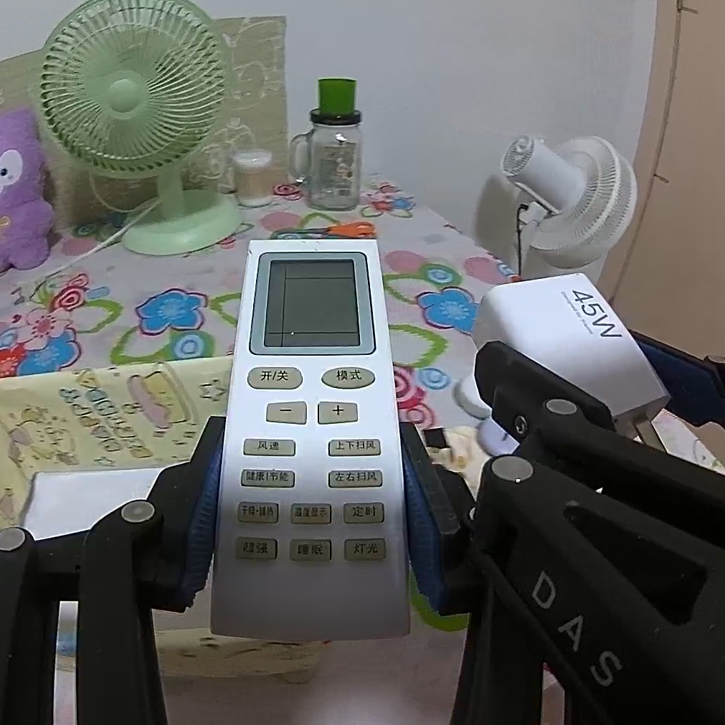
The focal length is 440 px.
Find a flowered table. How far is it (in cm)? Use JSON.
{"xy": [160, 314], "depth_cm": 43.6}
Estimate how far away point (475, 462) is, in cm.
28.3
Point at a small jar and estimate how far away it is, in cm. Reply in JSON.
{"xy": [253, 174], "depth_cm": 62.3}
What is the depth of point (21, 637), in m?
0.043
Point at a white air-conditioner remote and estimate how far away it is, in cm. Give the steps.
Position in the image: (310, 379)
Edge pixels: (223, 440), (400, 440)
Size in the image = 400 - 223 = 177 px
Real size ~ 4.3 cm
Distance from the camera = focal length * real size / size in the image = 440 * 4.3 / 177 = 10.7 cm
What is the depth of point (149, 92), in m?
0.379
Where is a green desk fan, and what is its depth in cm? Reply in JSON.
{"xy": [136, 115], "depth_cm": 38.9}
